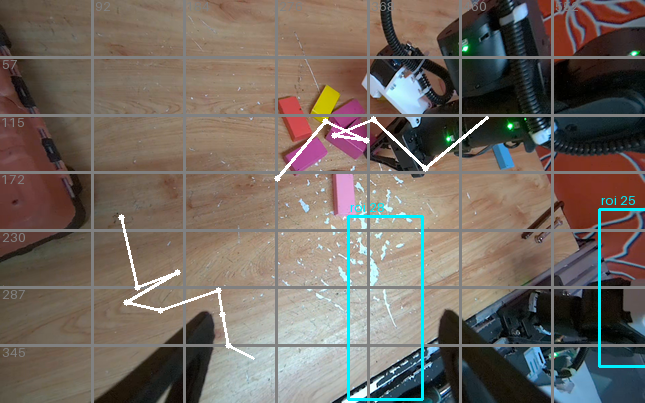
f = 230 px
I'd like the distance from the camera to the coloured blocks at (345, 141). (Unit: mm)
343

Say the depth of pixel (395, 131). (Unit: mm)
295

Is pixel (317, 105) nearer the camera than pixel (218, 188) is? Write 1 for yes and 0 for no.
0

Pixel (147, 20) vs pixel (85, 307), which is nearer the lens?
pixel (85, 307)

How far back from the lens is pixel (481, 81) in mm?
201

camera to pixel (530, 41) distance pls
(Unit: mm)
178

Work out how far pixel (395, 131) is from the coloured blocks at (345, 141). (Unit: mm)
78

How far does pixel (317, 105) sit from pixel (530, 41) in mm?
249

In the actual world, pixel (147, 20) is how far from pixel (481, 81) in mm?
419

